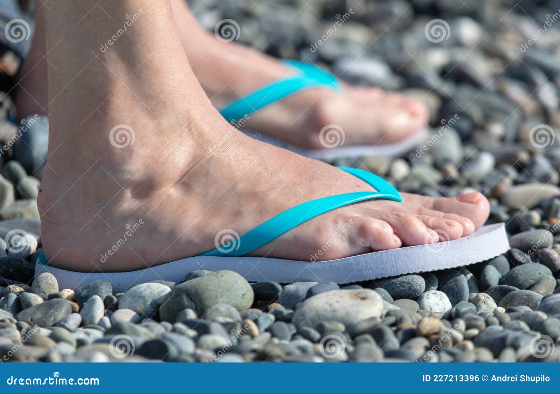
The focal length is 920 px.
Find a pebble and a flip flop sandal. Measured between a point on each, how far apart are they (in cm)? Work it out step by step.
Pebble: at (207, 294), depth: about 46.5 cm
Flip flop sandal: at (307, 271), depth: about 50.0 cm
Gap in the image plane: about 5.3 cm
Depth gap = 50.0 - 46.5 = 3.5 cm
Total distance = sqrt(gap in the image plane^2 + depth gap^2) = sqrt(5.3^2 + 3.5^2) = 6.4 cm
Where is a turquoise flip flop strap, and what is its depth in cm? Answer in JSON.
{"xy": [305, 215], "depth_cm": 50.7}
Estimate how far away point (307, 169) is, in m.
0.536
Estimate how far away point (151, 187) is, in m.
0.511
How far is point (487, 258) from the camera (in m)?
0.509
